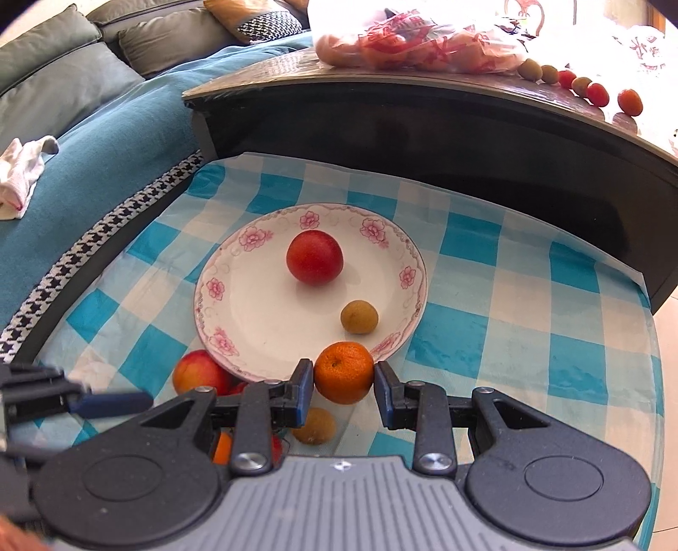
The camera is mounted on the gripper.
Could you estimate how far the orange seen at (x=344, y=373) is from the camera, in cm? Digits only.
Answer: 13.9
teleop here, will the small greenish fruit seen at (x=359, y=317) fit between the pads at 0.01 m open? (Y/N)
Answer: N
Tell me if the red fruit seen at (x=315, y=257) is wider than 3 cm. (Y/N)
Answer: Y
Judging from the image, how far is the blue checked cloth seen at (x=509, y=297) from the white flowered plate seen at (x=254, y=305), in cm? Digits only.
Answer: 22.0
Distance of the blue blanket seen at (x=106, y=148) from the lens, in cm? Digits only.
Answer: 27.2
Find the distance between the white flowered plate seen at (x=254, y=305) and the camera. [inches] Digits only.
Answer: 10.3
